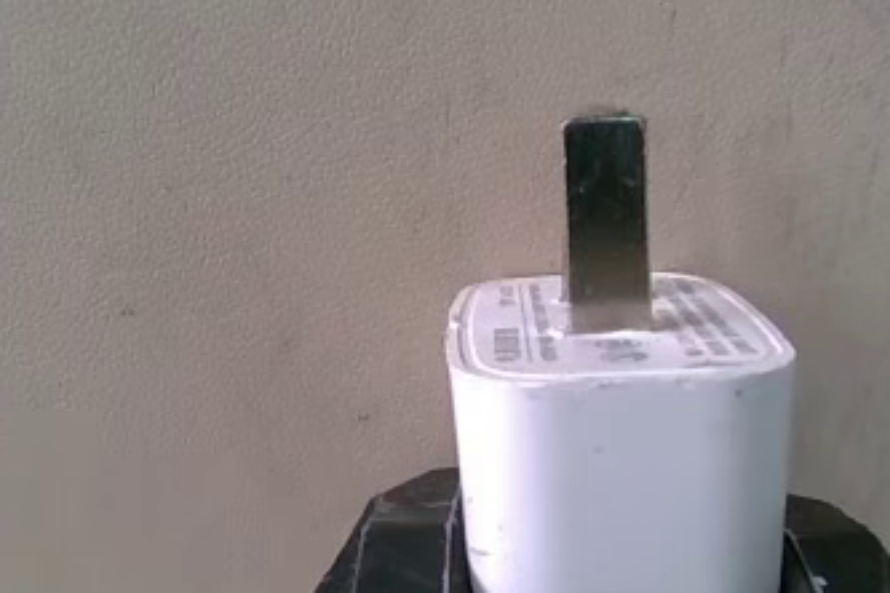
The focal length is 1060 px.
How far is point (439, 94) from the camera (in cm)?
9.9
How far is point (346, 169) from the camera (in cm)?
10.1
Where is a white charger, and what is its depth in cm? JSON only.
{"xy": [621, 391], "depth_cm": 6.7}
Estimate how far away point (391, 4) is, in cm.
9.7
